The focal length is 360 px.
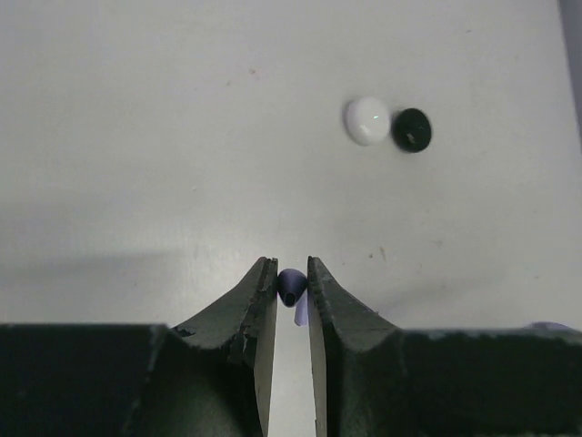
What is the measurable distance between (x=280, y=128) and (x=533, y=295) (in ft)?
1.405

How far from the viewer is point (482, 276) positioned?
44.2cm

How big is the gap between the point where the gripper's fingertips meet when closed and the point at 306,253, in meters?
0.174

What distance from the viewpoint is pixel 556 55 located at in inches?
23.68

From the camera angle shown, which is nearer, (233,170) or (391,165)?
(233,170)

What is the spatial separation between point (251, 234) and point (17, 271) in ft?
0.525

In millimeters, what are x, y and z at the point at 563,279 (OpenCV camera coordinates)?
(413, 88, 535)

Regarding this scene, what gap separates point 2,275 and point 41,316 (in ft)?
0.111

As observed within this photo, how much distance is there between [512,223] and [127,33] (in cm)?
50.2

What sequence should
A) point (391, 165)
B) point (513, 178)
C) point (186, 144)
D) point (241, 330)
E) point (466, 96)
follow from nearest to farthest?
point (241, 330) < point (186, 144) < point (391, 165) < point (466, 96) < point (513, 178)

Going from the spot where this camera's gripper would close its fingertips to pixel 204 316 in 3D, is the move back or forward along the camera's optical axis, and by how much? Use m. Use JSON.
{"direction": "back", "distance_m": 0.064}

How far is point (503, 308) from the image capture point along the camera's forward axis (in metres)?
0.455

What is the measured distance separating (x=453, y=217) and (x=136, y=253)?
35.1cm

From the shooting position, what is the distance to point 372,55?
390mm

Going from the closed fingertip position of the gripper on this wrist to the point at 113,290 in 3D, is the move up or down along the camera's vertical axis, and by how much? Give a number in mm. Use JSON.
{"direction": "down", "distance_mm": 30}

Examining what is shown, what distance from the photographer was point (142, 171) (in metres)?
0.263

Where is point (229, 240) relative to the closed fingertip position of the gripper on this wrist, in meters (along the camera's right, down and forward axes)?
(-0.050, -0.003, 0.140)

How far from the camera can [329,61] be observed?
36.0 cm

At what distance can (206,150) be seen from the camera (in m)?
0.288

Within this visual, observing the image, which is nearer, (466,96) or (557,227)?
(466,96)

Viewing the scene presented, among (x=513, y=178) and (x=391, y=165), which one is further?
(x=513, y=178)

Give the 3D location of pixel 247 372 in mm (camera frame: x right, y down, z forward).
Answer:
(-7, 26, 61)

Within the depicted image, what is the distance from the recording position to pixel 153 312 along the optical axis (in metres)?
0.256

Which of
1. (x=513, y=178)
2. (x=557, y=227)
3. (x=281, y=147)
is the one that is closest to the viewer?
(x=281, y=147)

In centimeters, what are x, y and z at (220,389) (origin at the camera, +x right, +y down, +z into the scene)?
(-1.1, 2.5, 5.3)

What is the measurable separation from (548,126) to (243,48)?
0.518 m

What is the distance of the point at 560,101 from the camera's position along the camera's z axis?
1.944ft
